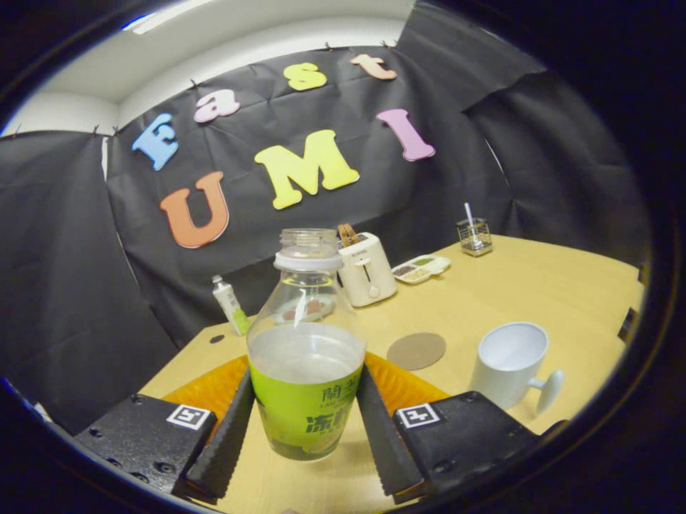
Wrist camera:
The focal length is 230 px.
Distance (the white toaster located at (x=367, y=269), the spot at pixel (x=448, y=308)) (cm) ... 20
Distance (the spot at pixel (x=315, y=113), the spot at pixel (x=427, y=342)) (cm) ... 93
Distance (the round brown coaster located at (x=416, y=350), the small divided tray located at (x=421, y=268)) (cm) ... 37
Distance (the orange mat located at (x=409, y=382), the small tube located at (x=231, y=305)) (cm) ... 56
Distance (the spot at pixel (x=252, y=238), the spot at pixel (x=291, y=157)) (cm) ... 37
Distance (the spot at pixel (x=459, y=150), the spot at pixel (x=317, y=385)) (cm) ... 107
